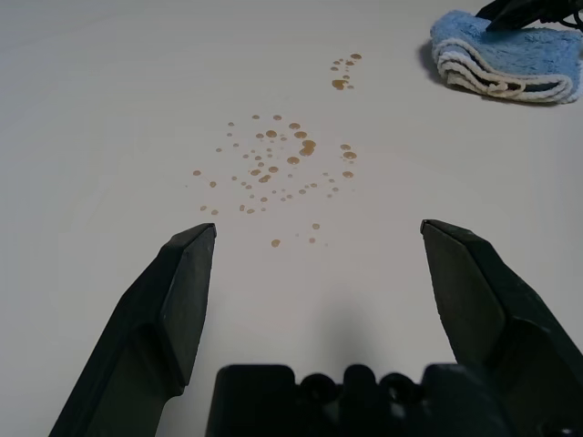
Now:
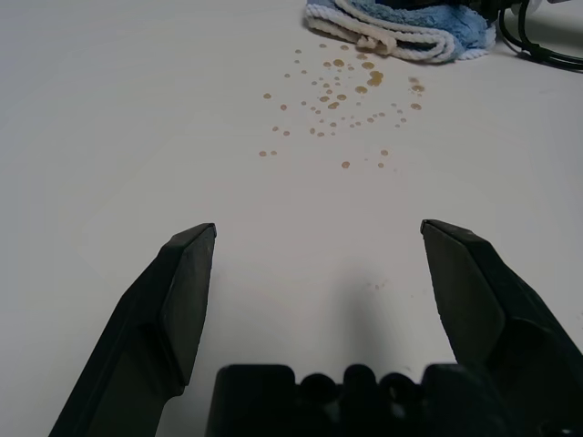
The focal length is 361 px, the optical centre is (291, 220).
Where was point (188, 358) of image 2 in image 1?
on the gripper
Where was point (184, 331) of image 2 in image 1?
on the gripper
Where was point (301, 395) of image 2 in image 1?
on the gripper
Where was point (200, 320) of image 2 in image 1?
on the gripper
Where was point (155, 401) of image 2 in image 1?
on the gripper
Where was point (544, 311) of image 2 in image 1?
on the gripper
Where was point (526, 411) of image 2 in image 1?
on the gripper
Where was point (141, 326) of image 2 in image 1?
on the gripper
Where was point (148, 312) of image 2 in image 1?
on the gripper
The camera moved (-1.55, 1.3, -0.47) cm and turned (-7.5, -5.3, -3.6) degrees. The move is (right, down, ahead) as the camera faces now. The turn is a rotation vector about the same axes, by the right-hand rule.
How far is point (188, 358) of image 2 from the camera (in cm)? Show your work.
Match in image 1: it moves with the camera, so can't triangulate
Depth by eye ≈ 9.2 cm
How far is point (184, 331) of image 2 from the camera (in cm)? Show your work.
Match in image 1: it moves with the camera, so can't triangulate
Depth by eye ≈ 9.1 cm
